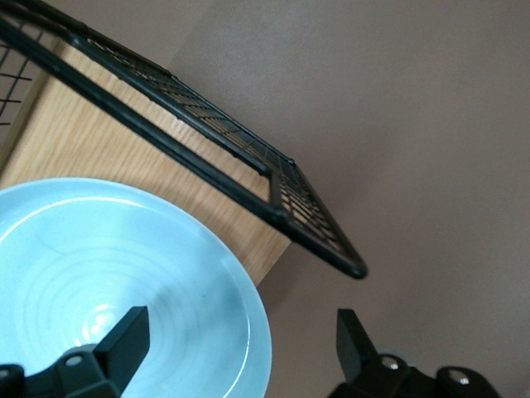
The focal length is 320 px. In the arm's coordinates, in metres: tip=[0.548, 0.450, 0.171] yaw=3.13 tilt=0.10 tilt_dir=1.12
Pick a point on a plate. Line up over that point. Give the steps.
Plate: pixel (93, 249)
Where the gripper would land: (247, 308)
Error right in the picture: about -0.082 m
Error up in the picture: about 0.033 m
Picture right, in the arm's axes = (cos(yaw), sin(yaw)) = (cos(3.13), sin(3.13)) = (-1.000, 0.012)
Picture up, in the arm's axes = (-sin(yaw), cos(yaw)) = (-0.012, -1.000)
Move = error right * picture right + error up * picture up = -0.082 * (-1.000, 0.012) + 0.033 * (-0.012, -1.000) = (0.082, -0.034) m
Goal = tip + move = (0.548, 0.450) + (0.082, -0.034) = (0.630, 0.416) m
Distance to move = sqrt(0.082^2 + (-0.034)^2) = 0.089 m
Lined up before the move (within 0.02 m)? 0.089 >= 0.02, so no
